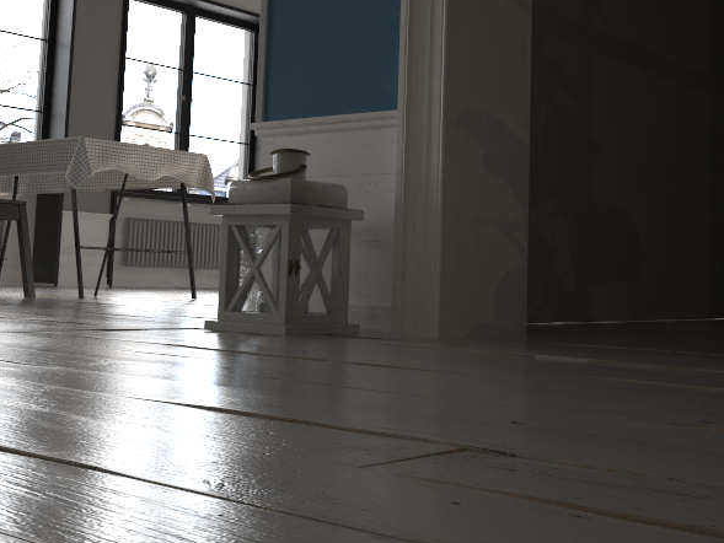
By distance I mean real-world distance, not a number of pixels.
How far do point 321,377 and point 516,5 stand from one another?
1732 mm

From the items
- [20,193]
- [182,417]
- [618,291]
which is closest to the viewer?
[182,417]

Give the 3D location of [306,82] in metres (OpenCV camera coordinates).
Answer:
(-0.16, -0.55, 3.12)

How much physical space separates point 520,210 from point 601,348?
0.58 m

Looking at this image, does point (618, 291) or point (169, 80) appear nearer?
point (618, 291)

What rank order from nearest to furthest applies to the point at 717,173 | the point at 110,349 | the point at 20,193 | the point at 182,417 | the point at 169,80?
the point at 182,417
the point at 110,349
the point at 717,173
the point at 20,193
the point at 169,80

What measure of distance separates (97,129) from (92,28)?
833 mm

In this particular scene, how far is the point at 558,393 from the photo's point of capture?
1.53 meters

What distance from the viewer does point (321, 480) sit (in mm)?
824

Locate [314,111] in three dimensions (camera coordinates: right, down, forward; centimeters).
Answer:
(-14, -46, 310)

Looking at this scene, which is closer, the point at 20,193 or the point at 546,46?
the point at 546,46

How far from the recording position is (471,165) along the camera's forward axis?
287cm

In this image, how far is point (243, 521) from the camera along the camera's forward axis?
0.69 metres

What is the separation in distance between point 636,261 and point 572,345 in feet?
6.60

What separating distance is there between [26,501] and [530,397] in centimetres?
84

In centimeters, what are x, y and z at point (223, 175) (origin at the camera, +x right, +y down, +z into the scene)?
(-657, -458, 5151)

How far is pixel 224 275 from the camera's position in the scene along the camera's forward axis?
283 centimetres

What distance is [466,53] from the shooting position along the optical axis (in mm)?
2841

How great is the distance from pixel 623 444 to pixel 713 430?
180 mm

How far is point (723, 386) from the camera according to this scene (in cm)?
169

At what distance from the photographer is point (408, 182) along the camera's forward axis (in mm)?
2822

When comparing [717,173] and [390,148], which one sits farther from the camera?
[717,173]

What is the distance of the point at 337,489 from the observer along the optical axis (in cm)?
80
